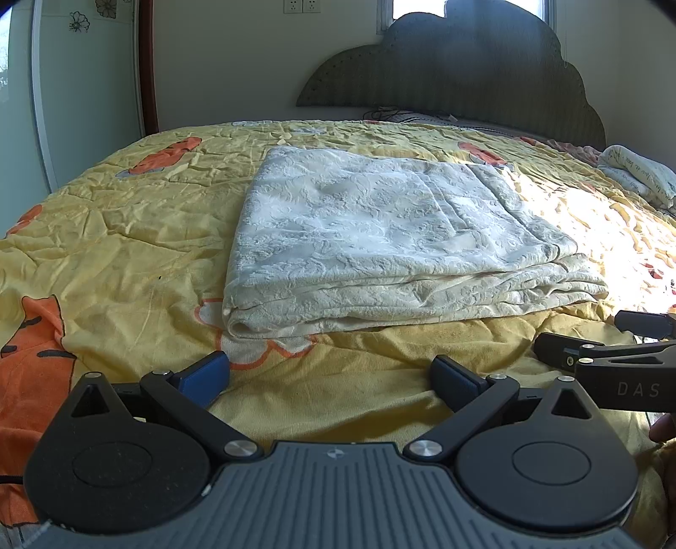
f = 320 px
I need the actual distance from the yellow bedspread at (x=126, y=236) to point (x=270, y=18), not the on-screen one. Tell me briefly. ~1490 mm
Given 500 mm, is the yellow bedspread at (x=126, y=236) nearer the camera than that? Yes
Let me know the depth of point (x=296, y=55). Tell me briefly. Roughly 1206 mm.
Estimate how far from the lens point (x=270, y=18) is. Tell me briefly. The depth is 1090 mm.
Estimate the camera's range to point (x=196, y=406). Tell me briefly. It's 77 mm away.
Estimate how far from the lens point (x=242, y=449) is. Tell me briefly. Maybe 61 mm.
